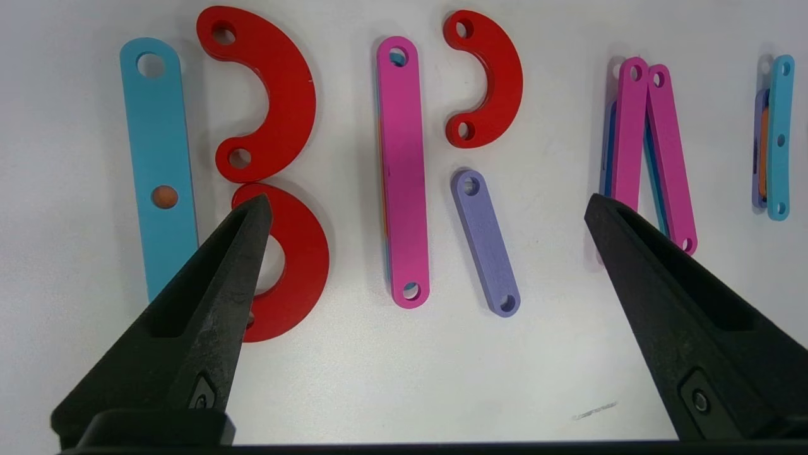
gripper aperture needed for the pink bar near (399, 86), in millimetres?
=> around 21 millimetres
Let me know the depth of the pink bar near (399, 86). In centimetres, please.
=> around 19.4 centimetres
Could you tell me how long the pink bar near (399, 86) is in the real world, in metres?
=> around 0.132 metres
